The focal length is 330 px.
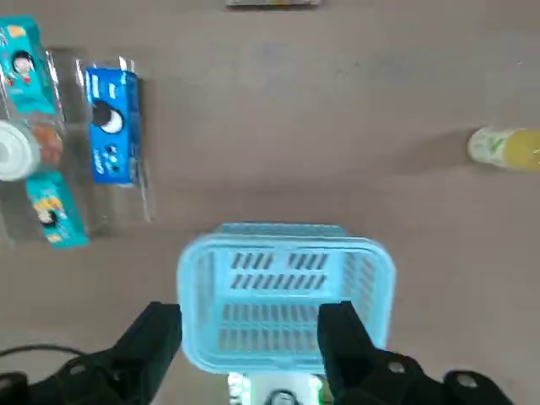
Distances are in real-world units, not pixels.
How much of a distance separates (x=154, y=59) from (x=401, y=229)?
1.834 feet

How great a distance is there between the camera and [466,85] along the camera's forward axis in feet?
1.915

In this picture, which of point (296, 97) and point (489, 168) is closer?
point (296, 97)

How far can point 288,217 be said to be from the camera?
0.641 meters

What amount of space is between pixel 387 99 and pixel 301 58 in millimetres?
171

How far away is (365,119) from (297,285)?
357mm

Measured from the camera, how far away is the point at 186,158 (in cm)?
60.4

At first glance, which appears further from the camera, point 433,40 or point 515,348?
point 515,348

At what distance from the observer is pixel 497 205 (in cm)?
64.8

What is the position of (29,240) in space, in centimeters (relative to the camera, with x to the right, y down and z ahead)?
(-47.7, 6.7, 63.6)

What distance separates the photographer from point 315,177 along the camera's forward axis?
2.040 ft

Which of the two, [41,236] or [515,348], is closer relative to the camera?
[41,236]

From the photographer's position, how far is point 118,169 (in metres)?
0.521

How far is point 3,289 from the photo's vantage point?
66.3 cm

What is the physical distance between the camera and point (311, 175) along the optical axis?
0.620 meters

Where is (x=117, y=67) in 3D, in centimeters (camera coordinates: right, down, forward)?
(-26.7, -23.8, 55.7)

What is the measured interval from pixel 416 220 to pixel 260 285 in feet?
1.127

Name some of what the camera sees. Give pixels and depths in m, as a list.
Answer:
- blue basket (285, 291): 0.687 m
